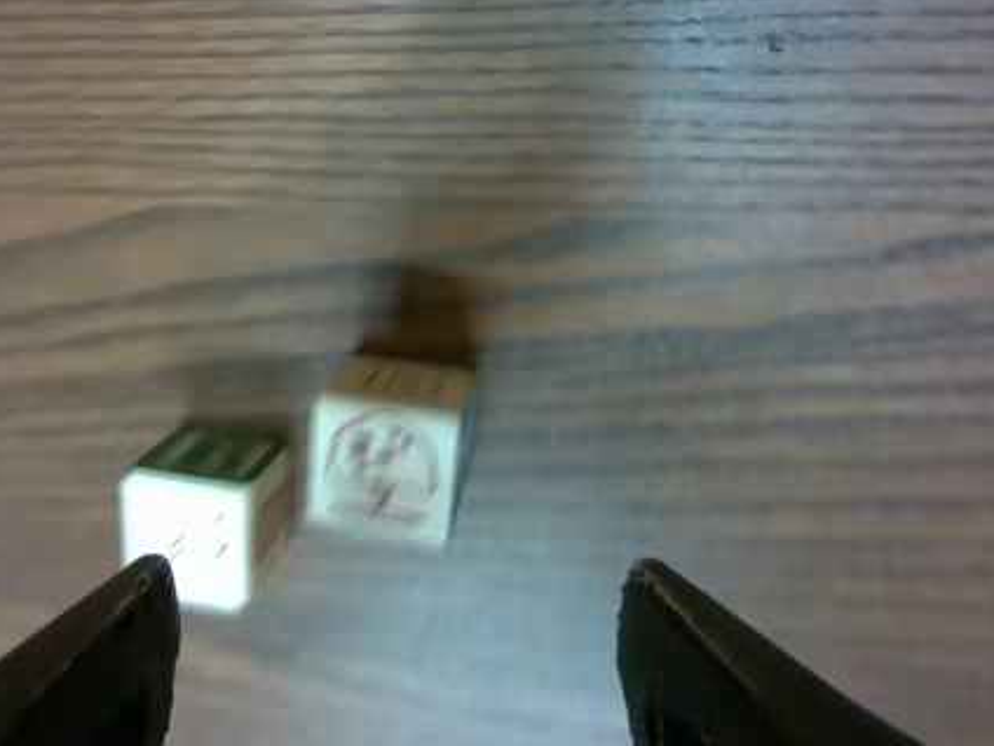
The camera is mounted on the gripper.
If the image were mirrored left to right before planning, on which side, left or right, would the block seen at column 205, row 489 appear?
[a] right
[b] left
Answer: [a] right
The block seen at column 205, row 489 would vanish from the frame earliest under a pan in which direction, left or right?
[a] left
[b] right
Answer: [b] right
